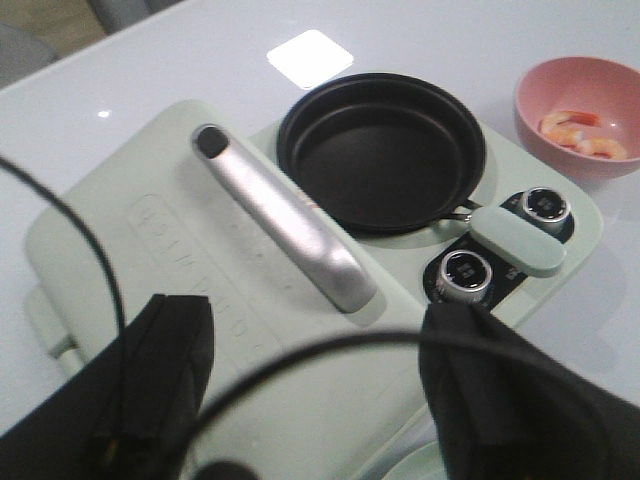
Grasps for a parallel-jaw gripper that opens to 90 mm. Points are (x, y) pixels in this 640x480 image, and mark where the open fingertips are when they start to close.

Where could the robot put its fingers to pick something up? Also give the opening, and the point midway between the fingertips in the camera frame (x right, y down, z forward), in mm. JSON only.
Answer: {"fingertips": [[252, 246], [312, 188]], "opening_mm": 48, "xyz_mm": [-22, 0, 281]}

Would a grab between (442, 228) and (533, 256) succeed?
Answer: No

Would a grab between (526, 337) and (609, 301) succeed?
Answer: No

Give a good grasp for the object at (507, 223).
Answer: [[458, 219], [560, 299]]

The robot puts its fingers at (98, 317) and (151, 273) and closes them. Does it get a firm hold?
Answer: No

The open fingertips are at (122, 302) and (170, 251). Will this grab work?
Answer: No

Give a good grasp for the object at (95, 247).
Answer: [[82, 266], [116, 234]]

